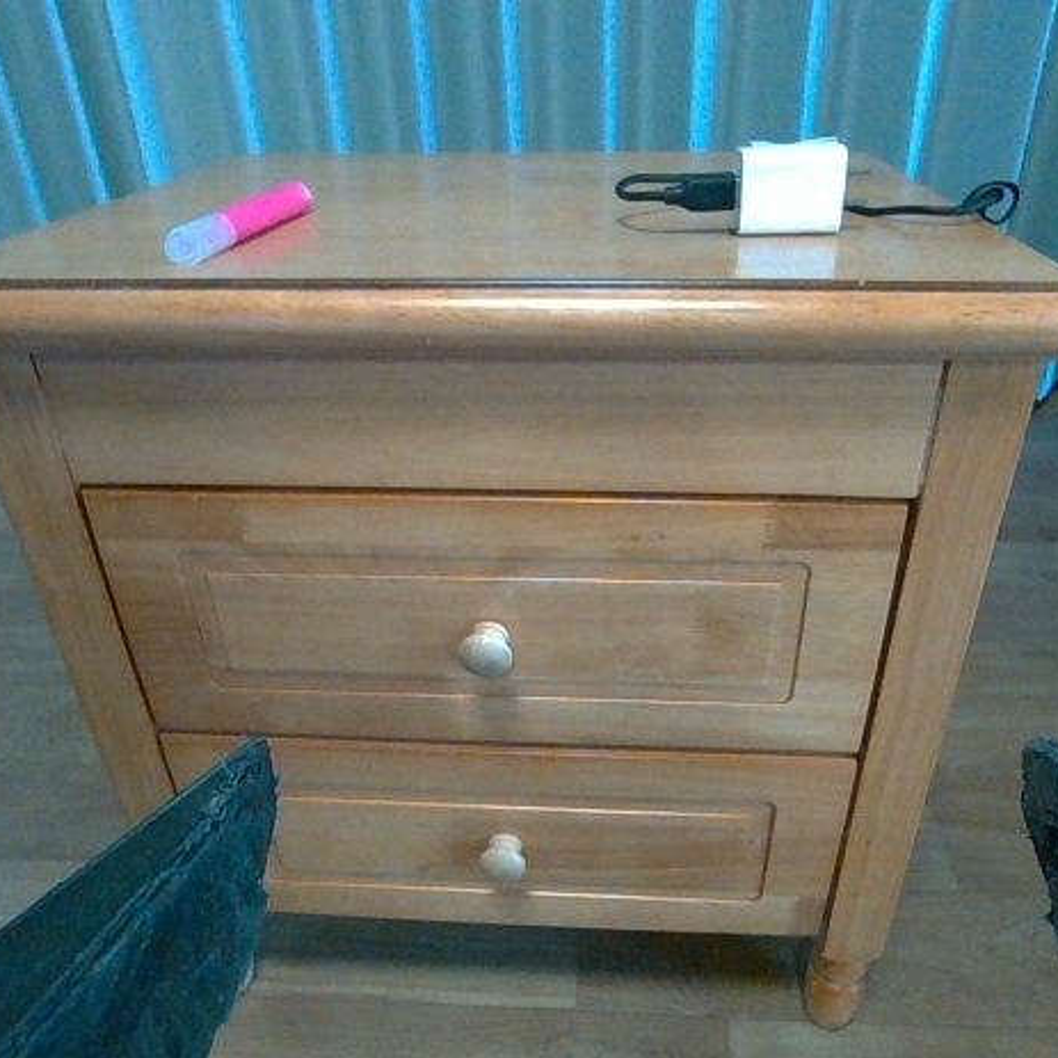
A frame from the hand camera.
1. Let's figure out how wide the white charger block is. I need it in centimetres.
4.7
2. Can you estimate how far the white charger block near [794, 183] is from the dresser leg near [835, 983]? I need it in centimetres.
47.4
